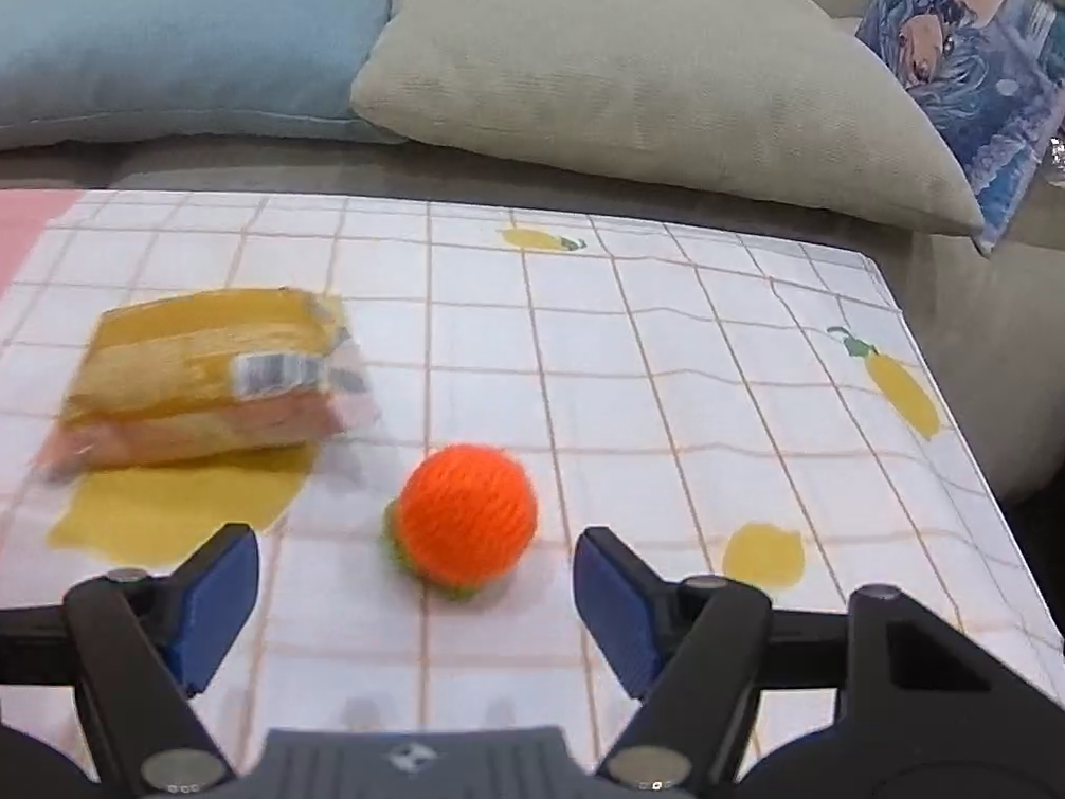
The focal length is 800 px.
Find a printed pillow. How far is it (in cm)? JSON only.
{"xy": [993, 31], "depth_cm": 51.7}
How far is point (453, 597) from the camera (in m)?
0.24
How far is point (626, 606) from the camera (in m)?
0.10
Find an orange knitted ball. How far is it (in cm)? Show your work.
Location: (469, 509)
Edge pixels: (417, 579), (513, 456)
Size in the image = sqrt((513 - 417)^2 + (579 - 456)^2) = 156 px
True size: about 4.8 cm
Distance from the camera = focal length * true size / size in the image = 800 * 4.8 / 156 = 24.6 cm
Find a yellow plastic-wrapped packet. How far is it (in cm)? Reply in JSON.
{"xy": [210, 380], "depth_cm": 26.2}
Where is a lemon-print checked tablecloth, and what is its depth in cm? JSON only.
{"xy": [697, 359], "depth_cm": 35.7}
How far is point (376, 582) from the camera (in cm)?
24.7
